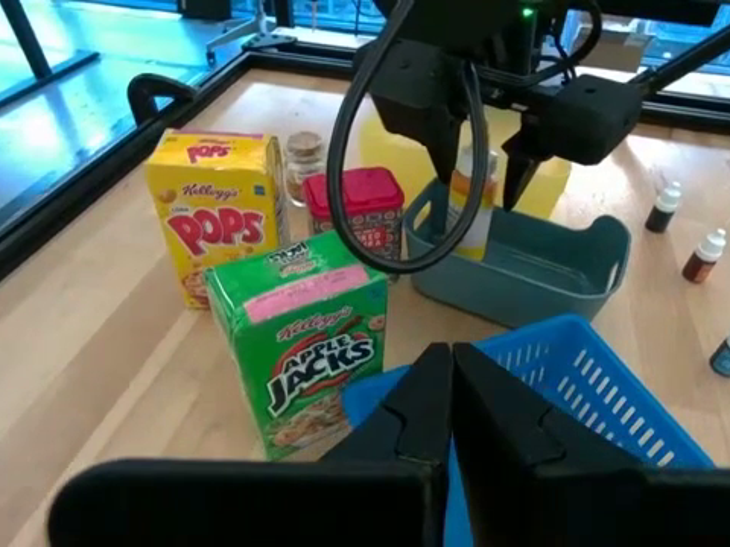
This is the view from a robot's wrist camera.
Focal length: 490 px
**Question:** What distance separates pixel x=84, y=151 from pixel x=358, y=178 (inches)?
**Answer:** Just about 89.5 inches.

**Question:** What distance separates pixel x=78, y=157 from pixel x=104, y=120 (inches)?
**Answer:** Just about 13.5 inches.

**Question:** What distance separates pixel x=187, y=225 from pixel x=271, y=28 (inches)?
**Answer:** Just about 114.9 inches.

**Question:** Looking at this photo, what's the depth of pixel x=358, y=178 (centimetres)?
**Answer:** That's 35.2 centimetres.

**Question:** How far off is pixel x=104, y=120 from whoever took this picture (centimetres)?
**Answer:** Depth: 244.1 centimetres.

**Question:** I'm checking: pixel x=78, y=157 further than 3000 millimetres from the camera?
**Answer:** Nope

